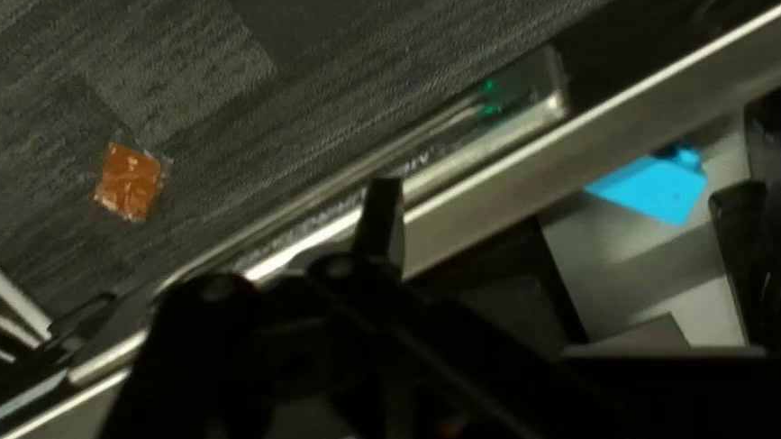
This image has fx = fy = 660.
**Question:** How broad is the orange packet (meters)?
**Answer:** Approx. 0.12 m.

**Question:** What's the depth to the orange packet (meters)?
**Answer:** Approx. 1.31 m.

